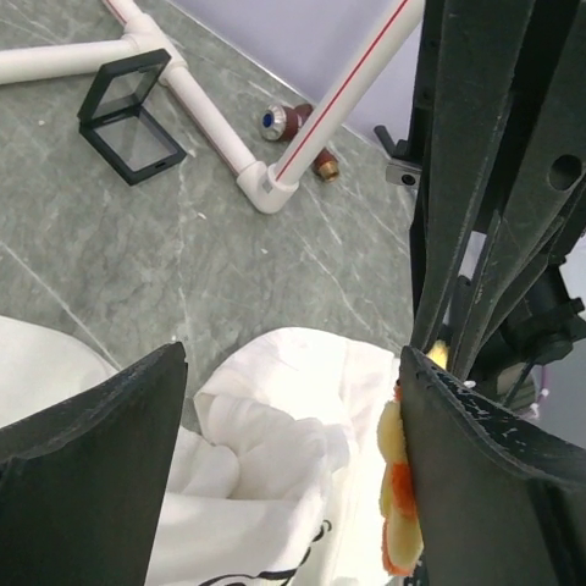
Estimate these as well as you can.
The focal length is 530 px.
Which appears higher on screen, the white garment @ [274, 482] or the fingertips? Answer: the fingertips
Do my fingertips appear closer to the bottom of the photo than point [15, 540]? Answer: no
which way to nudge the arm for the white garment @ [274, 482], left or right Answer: left
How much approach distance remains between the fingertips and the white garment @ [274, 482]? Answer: 3.1 cm
